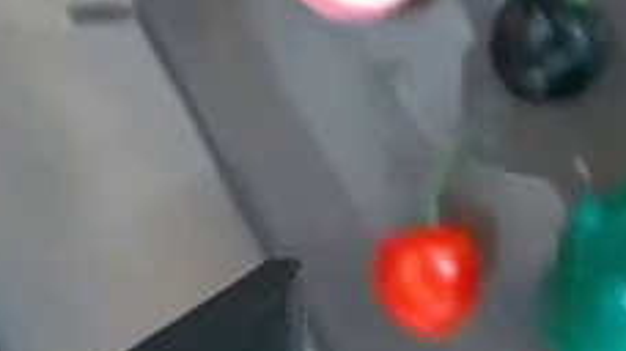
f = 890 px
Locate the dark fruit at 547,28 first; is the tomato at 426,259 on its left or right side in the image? left
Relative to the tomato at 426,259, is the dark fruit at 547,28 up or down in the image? up
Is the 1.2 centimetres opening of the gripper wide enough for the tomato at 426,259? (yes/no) no
